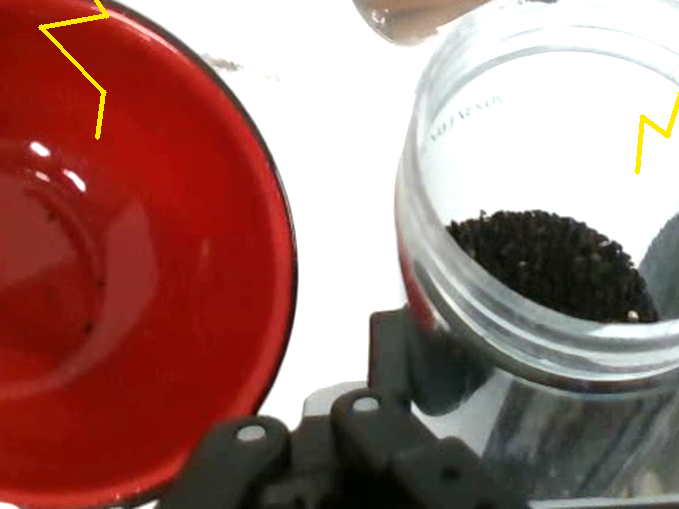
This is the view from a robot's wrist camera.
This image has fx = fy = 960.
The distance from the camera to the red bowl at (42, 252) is 12.9 in.
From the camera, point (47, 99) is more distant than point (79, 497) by 2.1 in.
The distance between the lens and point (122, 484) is 10.8 in.
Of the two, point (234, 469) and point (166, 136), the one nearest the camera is point (234, 469).
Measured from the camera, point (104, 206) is 13.3 in away.
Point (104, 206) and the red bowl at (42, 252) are 1.0 in apart.
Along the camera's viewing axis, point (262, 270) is 12.6 in out.
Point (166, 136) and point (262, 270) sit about 2.2 in from each other.
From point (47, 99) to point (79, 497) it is 5.0 in.
